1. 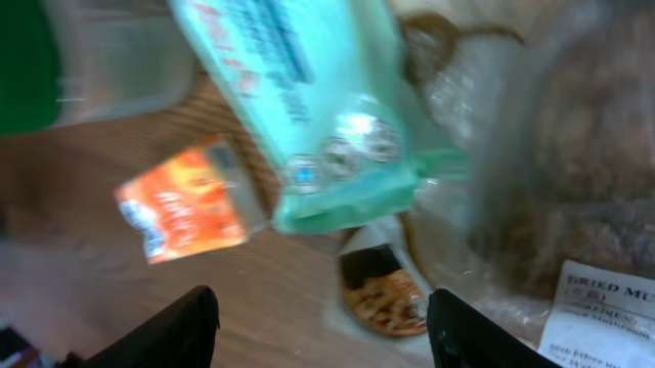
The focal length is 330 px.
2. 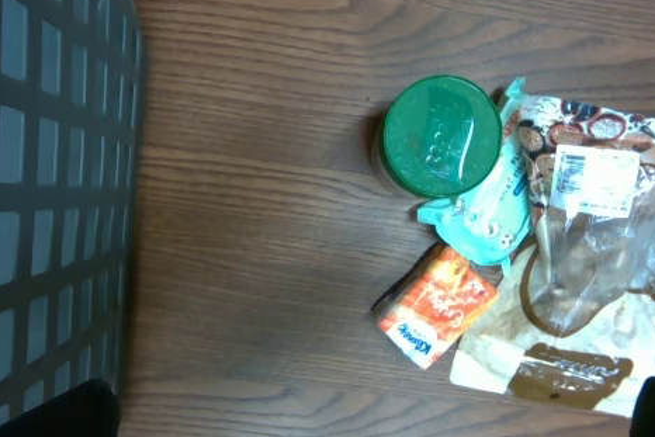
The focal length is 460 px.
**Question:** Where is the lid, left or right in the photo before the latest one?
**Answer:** left

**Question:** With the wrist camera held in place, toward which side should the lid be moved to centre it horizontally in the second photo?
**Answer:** left

